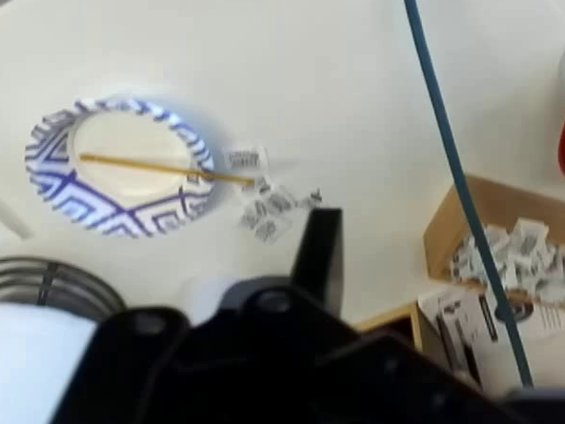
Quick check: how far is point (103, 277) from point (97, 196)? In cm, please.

12.5

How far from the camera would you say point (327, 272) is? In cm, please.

13.0

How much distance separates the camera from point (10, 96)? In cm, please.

61.4

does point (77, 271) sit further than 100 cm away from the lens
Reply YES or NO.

NO

